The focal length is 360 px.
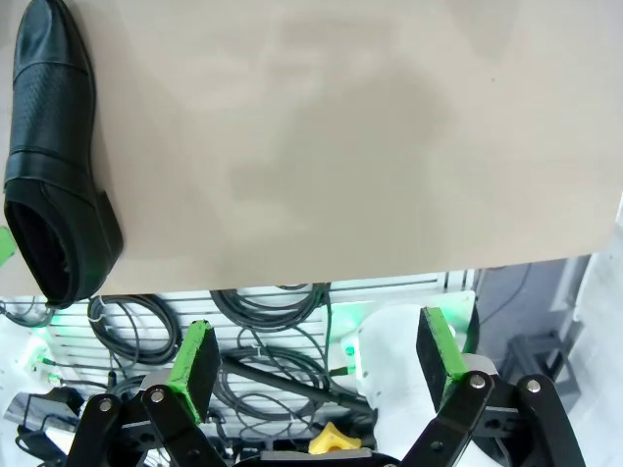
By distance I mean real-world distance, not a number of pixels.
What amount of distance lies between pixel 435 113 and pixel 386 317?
0.336 m

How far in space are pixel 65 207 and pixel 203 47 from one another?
16.1cm

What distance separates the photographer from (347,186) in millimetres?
291

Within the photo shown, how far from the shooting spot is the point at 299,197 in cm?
29.7

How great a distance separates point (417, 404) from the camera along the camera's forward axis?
378mm

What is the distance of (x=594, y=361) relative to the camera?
51.65 inches

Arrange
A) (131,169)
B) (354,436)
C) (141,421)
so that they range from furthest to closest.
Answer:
(354,436)
(131,169)
(141,421)

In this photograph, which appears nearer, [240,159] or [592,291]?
[240,159]

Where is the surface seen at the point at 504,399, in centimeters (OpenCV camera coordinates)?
(5.5, 4.7, 8.4)

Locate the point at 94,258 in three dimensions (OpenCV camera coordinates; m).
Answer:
(-0.178, 0.020, 0.255)

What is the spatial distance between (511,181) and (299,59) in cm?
20.8

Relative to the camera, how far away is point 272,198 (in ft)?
0.978

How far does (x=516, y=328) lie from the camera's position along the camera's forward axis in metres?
1.547

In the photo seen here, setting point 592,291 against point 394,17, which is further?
point 592,291

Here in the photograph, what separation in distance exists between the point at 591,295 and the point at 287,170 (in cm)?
170.8

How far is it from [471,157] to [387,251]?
11.3cm

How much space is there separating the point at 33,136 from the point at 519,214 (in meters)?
0.419

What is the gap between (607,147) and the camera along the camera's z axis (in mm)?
257

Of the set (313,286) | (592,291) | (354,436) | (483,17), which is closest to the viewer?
(483,17)

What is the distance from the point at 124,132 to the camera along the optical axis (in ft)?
0.885

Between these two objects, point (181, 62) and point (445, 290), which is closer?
point (181, 62)

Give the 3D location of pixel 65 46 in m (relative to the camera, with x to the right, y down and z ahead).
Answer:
(-0.191, -0.147, 0.202)

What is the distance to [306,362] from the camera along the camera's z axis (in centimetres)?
59.4
